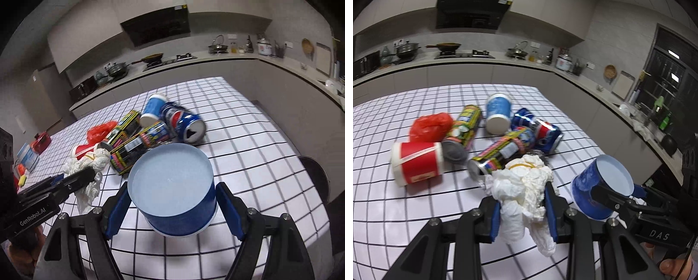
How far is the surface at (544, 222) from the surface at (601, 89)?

1.893 m

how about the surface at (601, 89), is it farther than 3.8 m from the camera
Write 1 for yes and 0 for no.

0

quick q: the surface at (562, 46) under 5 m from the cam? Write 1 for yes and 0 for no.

1

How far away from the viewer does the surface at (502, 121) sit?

0.287 m

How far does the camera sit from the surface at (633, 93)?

1.344 m

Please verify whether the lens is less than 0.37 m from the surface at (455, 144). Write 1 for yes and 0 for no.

1

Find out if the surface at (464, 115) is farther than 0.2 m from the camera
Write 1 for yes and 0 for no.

1

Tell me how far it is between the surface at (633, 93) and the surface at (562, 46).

1.523 m

